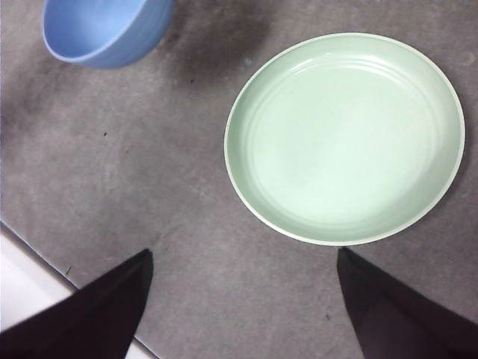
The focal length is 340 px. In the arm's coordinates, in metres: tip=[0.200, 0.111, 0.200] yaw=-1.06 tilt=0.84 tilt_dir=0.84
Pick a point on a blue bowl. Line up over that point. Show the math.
Blue bowl: at (105, 31)
Spot straight below the gripper: (317, 297)
Gap right in the image ≈ -0.182 m
Gap up in the image ≈ 0.252 m
Image right, in the arm's axes = (cos(yaw), sin(yaw)) = (cos(-1.06), sin(-1.06)) = (0.489, -0.872)
Image up, in the arm's axes = (-sin(yaw), cos(yaw)) = (0.872, 0.489)
Move = gap right × image right + gap up × image up = -0.182 × (0.489, -0.872) + 0.252 × (0.872, 0.489) = (0.131, 0.282) m
Goal = tip + move = (0.200, 0.111) + (0.131, 0.282) = (0.331, 0.393) m
Distance to move = √(0.131² + 0.282²) = 0.311 m
Lined up to begin with (within 0.02 m)? 0.311 ≥ 0.02, so no
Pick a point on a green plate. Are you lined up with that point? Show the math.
Green plate: at (345, 136)
Spot straight below the gripper: (317, 297)
Gap right in the image ≈ 0.038 m
Gap up in the image ≈ 0.141 m
Image right, in the arm's axes = (cos(yaw), sin(yaw)) = (cos(-1.06), sin(-1.06)) = (0.489, -0.872)
Image up, in the arm's axes = (-sin(yaw), cos(yaw)) = (0.872, 0.489)
Move = gap right × image right + gap up × image up = 0.038 × (0.489, -0.872) + 0.141 × (0.872, 0.489) = (0.142, 0.036) m
Goal = tip + move = (0.200, 0.111) + (0.142, 0.036) = (0.342, 0.147) m
Distance to move = √(0.142² + 0.036²) = 0.146 m
Lined up (within 0.02 m)? 0.146 ≥ 0.02, so no
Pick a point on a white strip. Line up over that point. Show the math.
White strip: at (30, 295)
Spot straight below the gripper: (317, 297)
Gap right in the image ≈ -0.301 m
Gap up in the image ≈ 0.003 m
Image right, in the arm's axes = (cos(yaw), sin(yaw)) = (cos(-1.06), sin(-1.06)) = (0.489, -0.872)
Image up, in the arm's axes = (-sin(yaw), cos(yaw)) = (0.872, 0.489)
Move = gap right × image right + gap up × image up = -0.301 × (0.489, -0.872) + 0.003 × (0.872, 0.489) = (-0.145, 0.264) m
Goal = tip + move = (0.200, 0.111) + (-0.145, 0.264) = (0.055, 0.375) m
Distance to move = √((-0.145)² + 0.264²) = 0.301 m
Lined up to begin with (within 0.02 m)? 0.301 ≥ 0.02, so no
